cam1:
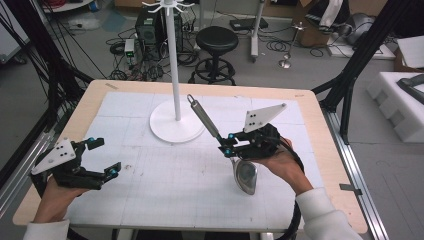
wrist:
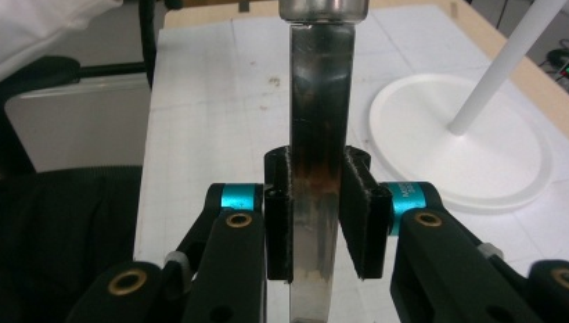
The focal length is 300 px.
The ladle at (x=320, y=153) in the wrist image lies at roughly 9 centimetres from the camera.
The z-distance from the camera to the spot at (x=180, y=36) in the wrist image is 49 centimetres.
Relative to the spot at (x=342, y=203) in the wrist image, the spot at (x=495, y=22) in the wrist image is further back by 174 centimetres.
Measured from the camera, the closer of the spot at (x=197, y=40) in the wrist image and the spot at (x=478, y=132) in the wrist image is the spot at (x=478, y=132) in the wrist image.
